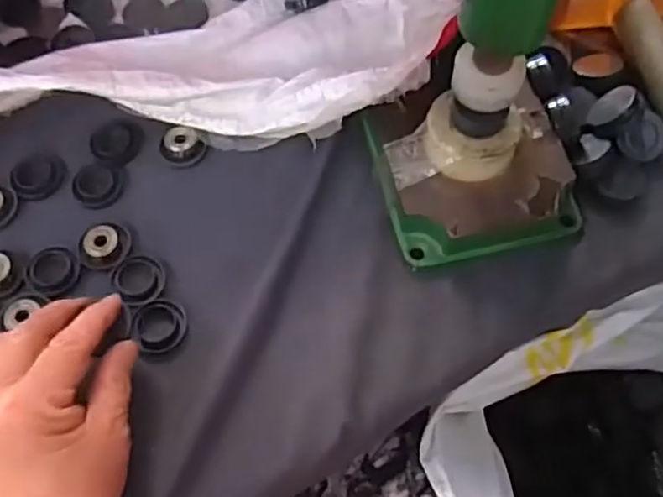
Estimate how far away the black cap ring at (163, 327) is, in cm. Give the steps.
Edge pixels: (132, 327), (188, 327)
Real span ≈ 3.4 cm
Span in pixels = 188 - 132 = 56 px
Focal length ≈ 670 px
Depth = focal length * real span / span in pixels = 670 * 3.4 / 56 = 40.7 cm
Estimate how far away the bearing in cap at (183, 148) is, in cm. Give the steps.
Edge pixels: (160, 146), (207, 146)
Real span ≈ 3.2 cm
Span in pixels = 207 - 160 = 47 px
Depth = focal length * real span / span in pixels = 670 * 3.2 / 47 = 45.6 cm
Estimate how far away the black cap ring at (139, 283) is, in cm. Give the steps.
Edge pixels: (111, 280), (166, 280)
Real span ≈ 3.4 cm
Span in pixels = 166 - 111 = 55 px
Depth = focal length * real span / span in pixels = 670 * 3.4 / 55 = 41.4 cm
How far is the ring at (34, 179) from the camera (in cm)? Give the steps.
Edge pixels: (10, 175), (64, 175)
Real span ≈ 3.7 cm
Span in pixels = 64 - 10 = 54 px
Depth = focal length * real span / span in pixels = 670 * 3.7 / 54 = 45.9 cm
